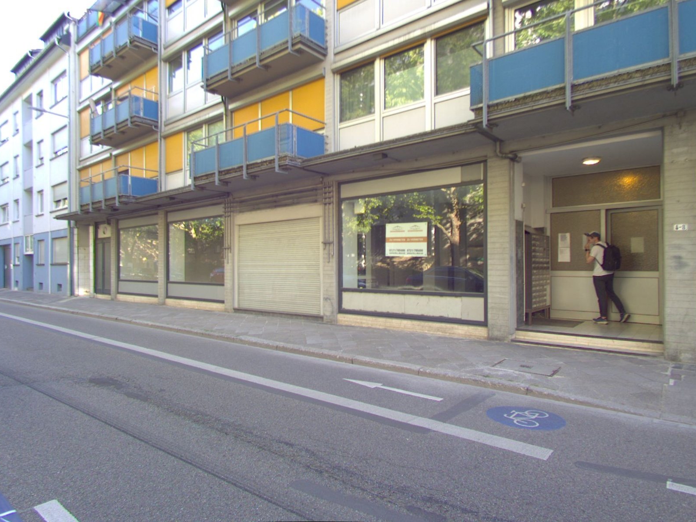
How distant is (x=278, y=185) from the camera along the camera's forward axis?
11610 millimetres

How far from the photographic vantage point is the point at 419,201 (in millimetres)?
10716

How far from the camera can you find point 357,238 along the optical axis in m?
11.0

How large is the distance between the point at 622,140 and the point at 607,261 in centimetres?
251

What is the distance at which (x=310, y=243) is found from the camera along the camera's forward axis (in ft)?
36.1

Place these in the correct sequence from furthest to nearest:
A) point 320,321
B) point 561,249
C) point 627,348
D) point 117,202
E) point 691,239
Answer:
point 117,202, point 320,321, point 561,249, point 627,348, point 691,239

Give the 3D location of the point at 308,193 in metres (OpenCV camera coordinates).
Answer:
(-1.04, -1.67, 11.09)

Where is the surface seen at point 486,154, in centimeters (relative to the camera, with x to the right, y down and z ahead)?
(255, -192, 827)

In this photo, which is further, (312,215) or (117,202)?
(117,202)

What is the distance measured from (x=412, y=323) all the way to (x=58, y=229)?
20.9 metres

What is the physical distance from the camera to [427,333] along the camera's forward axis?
8.99 meters

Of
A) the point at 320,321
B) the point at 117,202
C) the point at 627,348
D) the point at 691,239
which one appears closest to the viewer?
the point at 691,239

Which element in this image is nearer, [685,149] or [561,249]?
[685,149]

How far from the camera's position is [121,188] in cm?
1433

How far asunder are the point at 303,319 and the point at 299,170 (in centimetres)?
367

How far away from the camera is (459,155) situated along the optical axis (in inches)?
337

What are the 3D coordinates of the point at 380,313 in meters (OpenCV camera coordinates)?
(0.71, 1.14, 9.77)

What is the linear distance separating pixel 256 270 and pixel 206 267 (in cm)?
1001

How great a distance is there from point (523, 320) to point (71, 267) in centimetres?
2091

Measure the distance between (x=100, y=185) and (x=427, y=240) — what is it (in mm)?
12703

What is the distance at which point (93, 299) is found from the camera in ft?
62.0

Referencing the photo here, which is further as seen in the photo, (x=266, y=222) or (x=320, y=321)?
(x=266, y=222)

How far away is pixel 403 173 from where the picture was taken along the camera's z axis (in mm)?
9396
